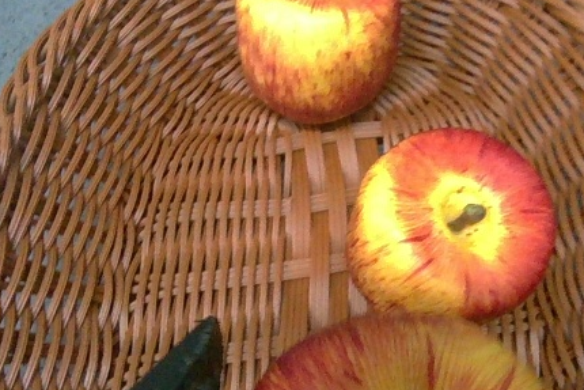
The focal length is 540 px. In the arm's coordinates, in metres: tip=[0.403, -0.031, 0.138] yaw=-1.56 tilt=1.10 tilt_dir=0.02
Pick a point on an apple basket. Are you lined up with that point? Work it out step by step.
Apple basket: at (133, 200)
Going straight down, the gripper lands at: (393, 325)
Gap right in the image ~ -0.098 m
Gap up in the image ~ 0.089 m
Image right, in the arm's axes = (cos(yaw), sin(yaw)) = (cos(-1.56), sin(-1.56)) = (0.011, -1.000)
Image up, in the arm's axes = (-sin(yaw), cos(yaw)) = (1.000, 0.011)
Move = gap right * image right + gap up * image up = -0.098 * (0.011, -1.000) + 0.089 * (1.000, 0.011) = (0.088, 0.099) m
Target = tip + move = (0.403, -0.031) + (0.088, 0.099) = (0.491, 0.068) m
Length of the move = sqrt(0.088**2 + 0.099**2) = 0.132 m
Lined up (within 0.02 m)? 0.132 >= 0.02, so no
